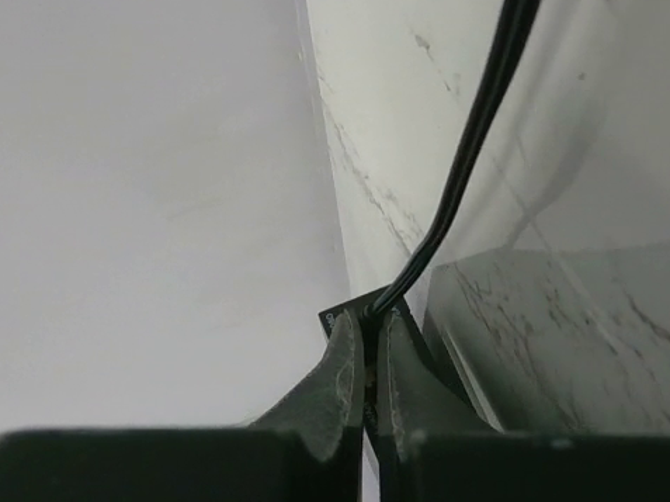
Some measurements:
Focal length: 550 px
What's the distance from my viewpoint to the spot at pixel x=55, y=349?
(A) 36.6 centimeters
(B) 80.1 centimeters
A
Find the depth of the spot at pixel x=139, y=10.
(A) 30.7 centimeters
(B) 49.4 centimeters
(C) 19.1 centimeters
C
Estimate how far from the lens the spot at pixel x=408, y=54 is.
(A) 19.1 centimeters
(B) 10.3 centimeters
B
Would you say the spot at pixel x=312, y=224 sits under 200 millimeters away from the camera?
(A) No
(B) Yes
A
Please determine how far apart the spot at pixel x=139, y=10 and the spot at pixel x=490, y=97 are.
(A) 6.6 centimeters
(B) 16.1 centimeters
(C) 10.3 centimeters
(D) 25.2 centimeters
B
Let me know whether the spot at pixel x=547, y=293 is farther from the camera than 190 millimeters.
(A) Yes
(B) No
B
